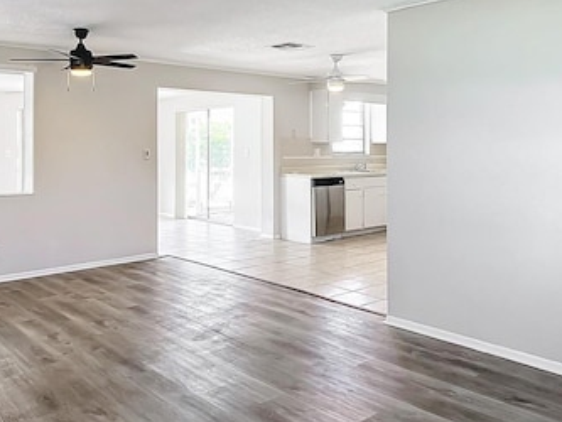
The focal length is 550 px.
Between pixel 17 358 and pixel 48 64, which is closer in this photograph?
pixel 17 358

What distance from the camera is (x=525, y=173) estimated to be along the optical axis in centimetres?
357

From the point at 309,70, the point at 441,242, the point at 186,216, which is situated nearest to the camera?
the point at 441,242

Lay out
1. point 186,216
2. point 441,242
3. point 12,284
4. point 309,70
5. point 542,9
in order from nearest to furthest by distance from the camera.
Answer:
point 542,9 < point 441,242 < point 12,284 < point 309,70 < point 186,216

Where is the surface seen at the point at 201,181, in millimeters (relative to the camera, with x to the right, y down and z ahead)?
(-1578, -622, 10967)

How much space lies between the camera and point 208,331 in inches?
171

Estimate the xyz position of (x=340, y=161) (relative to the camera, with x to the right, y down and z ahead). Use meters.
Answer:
(1.02, -0.89, 9.43)

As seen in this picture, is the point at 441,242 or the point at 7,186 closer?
the point at 441,242

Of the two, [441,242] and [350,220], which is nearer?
[441,242]

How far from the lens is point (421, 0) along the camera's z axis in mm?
3909

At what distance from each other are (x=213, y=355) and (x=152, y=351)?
434mm

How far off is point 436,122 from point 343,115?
16.3 ft

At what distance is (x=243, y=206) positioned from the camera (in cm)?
949

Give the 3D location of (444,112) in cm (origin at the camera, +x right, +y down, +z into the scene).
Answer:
(120, -73, 394)

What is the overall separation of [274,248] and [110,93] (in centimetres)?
304

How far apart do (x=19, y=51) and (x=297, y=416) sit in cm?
485

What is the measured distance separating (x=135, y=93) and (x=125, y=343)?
357cm

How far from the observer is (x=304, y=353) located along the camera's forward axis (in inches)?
153

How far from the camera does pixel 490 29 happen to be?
362 cm

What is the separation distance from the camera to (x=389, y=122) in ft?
14.1

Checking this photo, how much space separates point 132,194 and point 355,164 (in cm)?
430

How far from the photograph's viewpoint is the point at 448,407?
10.2 ft

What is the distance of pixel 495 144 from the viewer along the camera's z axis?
3.70m
